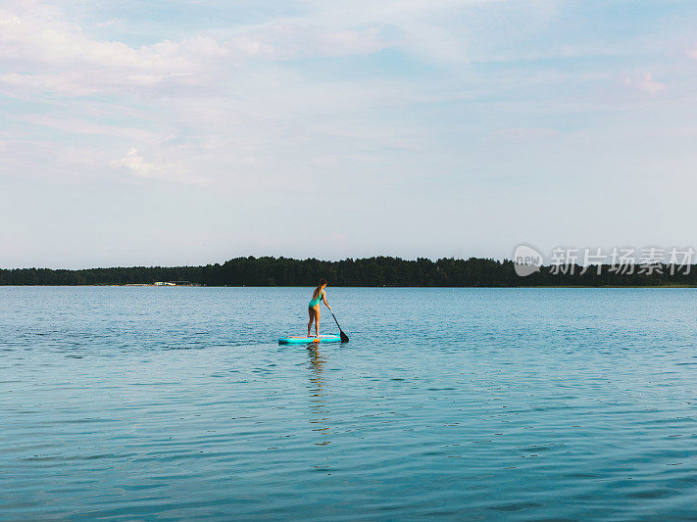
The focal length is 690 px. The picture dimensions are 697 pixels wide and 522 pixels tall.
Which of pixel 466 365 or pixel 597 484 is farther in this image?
pixel 466 365

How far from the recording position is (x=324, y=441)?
574 inches

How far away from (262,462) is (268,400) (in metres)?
7.46

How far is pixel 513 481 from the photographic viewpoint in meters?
11.5

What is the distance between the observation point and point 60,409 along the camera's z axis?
18.1 metres

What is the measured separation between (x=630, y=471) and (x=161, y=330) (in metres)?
45.3

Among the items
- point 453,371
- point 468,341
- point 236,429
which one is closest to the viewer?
point 236,429

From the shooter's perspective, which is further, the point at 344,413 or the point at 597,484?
the point at 344,413

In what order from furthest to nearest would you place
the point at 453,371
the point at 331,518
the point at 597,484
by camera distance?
the point at 453,371 > the point at 597,484 > the point at 331,518

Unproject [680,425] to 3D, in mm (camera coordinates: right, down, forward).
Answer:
(7809, 3874, 16434)

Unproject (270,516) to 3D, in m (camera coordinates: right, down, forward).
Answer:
(-1.10, 3.59, 9.72)

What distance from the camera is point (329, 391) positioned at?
2193 centimetres

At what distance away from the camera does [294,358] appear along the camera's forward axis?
32312 millimetres

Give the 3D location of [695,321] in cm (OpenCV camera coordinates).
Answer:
(3639, 639, 7337)

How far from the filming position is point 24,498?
10364 mm

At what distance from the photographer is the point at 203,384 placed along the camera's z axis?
23.3 metres

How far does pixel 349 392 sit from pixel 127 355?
53.1 feet

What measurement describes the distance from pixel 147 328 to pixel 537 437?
45326 millimetres

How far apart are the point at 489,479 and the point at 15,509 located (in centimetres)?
734

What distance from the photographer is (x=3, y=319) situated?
2664 inches

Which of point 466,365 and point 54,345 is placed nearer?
point 466,365

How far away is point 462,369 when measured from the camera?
28.1 metres

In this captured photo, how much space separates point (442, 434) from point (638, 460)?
13.2 ft
